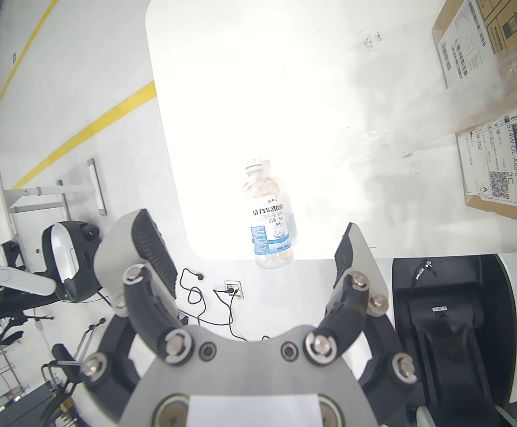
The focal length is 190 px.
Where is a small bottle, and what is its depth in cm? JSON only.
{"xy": [270, 233], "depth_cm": 30.8}
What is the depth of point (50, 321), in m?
2.682
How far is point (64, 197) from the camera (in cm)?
187.7
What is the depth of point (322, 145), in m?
0.301
